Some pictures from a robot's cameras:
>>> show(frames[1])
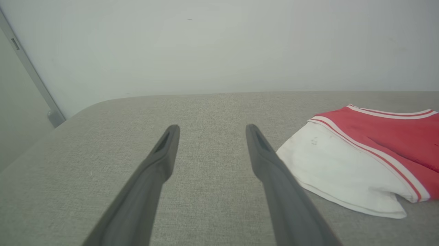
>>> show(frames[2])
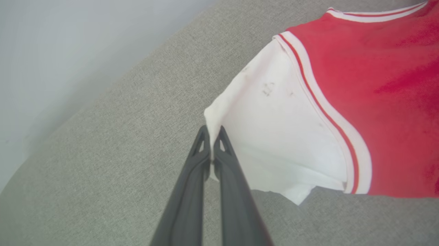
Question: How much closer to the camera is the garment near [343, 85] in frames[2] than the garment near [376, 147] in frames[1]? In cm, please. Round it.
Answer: 4

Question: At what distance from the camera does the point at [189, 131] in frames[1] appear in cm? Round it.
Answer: 28

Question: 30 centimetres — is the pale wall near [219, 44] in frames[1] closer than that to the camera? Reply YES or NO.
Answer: NO

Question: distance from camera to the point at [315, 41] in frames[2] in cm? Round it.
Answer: 17

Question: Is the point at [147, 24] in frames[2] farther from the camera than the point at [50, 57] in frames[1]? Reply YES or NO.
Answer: NO

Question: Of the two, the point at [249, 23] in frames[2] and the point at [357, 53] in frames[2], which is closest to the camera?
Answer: point at [357, 53] in frames[2]

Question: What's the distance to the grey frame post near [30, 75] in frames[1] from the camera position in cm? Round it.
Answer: 58

